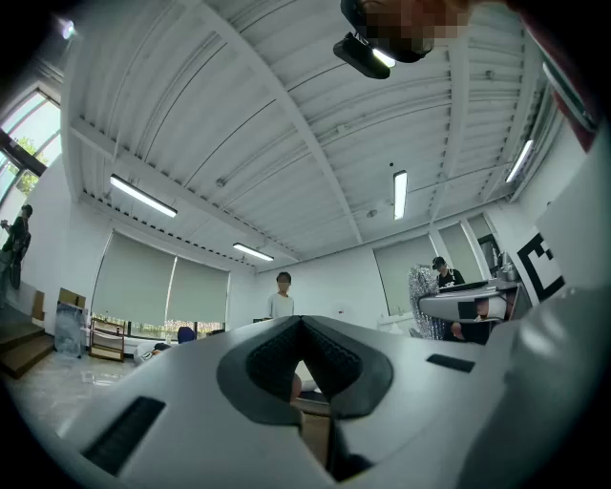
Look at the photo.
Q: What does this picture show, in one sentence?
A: It shows a fisheye view of a white-walled indoor space with several people in it and a pale gripper-like surface close to the camera.
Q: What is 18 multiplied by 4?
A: 18 multiplied by 4 is 72.
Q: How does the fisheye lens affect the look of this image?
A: It bends straight lines into curves and leaves the corners dark.
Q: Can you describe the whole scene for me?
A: A wide fisheye view shows a bright room with white walls, a ribbed white ceiling and covered windows. A pale surface with a dark-edged opening fills the foreground, and a few people are around the room. Wooden steps and some boxes are on the left, and a bold black and white pattern is on the right wall.
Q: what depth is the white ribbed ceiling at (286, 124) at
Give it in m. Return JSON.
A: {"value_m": 1.22}
